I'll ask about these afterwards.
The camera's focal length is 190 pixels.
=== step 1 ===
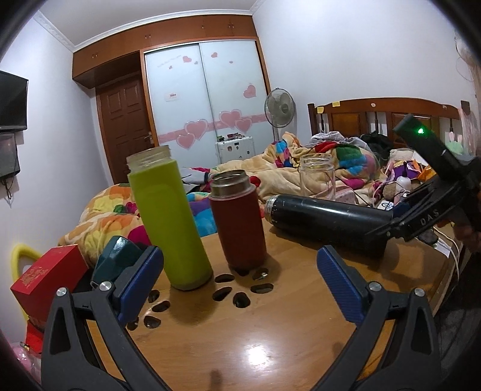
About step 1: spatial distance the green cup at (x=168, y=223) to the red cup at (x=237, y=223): 7.9 centimetres
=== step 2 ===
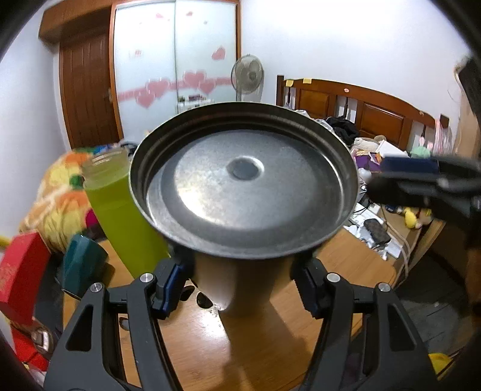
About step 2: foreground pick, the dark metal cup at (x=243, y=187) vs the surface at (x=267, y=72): The dark metal cup at (x=243, y=187)
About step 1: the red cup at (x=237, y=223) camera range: 21.5 centimetres
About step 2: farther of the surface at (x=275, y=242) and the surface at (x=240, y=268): The surface at (x=275, y=242)
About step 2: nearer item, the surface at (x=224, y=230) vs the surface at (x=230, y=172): The surface at (x=224, y=230)
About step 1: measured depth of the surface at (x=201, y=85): 193.9 centimetres
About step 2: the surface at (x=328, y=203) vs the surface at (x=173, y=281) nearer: The surface at (x=173, y=281)
